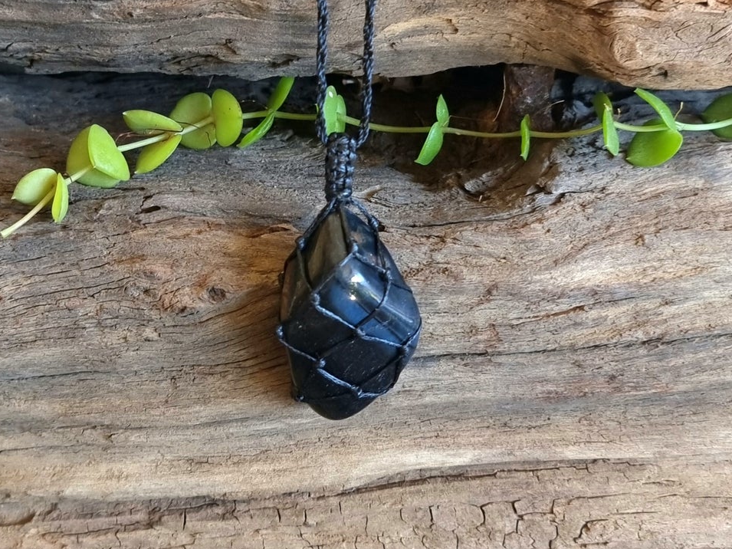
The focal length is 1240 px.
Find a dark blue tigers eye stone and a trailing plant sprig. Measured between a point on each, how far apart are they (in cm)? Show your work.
Dark blue tigers eye stone: at (345, 314), depth ≈ 19.9 cm
Trailing plant sprig: at (229, 126), depth ≈ 21.2 cm
Offset in the image plane ≈ 3.7 cm
Depth offset = 21.2 - 19.9 = 1.3 cm
Distance = √(offset in the image plane² + depth offset²) = √(3.7² + 1.3²) = 3.9 cm
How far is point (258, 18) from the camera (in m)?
0.209
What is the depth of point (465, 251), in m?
0.216
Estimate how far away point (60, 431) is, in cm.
23.0
